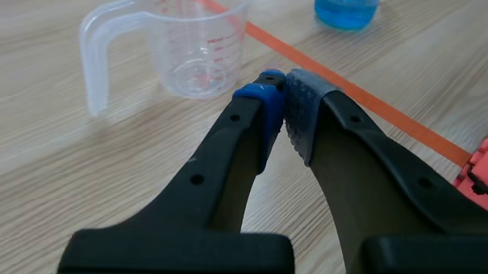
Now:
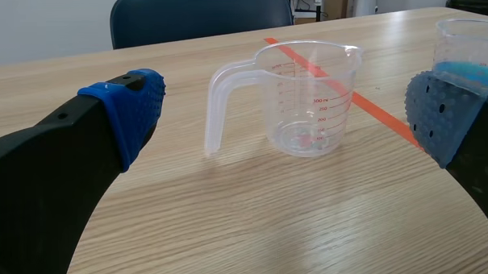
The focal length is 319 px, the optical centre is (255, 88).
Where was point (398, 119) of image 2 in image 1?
[288, 45]
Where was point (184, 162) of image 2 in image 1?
[66, 128]
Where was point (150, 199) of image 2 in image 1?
[31, 181]
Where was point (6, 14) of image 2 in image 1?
out of view
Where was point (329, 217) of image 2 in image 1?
hidden
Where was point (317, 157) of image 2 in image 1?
[217, 96]
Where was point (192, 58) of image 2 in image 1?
out of view
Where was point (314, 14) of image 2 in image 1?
out of view
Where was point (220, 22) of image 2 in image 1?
out of view
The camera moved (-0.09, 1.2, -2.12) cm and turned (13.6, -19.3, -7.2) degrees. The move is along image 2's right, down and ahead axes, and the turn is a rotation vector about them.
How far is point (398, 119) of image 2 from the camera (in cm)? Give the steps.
Same point in image 1: (288, 45)
Lens distortion: small
Corrected for the turn = (288, 45) rotated by (-13.6, 19.3, 7.2) degrees = (406, 133)
Shift in y = 133 - 119 = 14 px
Pixels from centre = 133 - 88 = 45 px
Depth = (focal length · move down - pixels from centre · move ahead) / shift = (319 · 1.2 - 45 · (-2.12)) / 14 = (382.8 - (-95.4)) / 14 = 478.2 / 14 = 34.2 cm
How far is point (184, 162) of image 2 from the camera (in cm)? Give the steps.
Same point in image 1: (66, 128)
Lens distortion: small
Corrected for the turn = (66, 128) rotated by (-13.6, 19.3, 7.2) degrees = (178, 182)
Shift in y = 182 - 162 = 20 px
Pixels from centre = 182 - 88 = 94 px
Depth = (focal length · move down - pixels from centre · move ahead) / shift = (319 · 1.2 - 94 · (-2.12)) / 20 = (382.8 - (-199.28)) / 20 = 582.08 / 20 = 29.1 cm
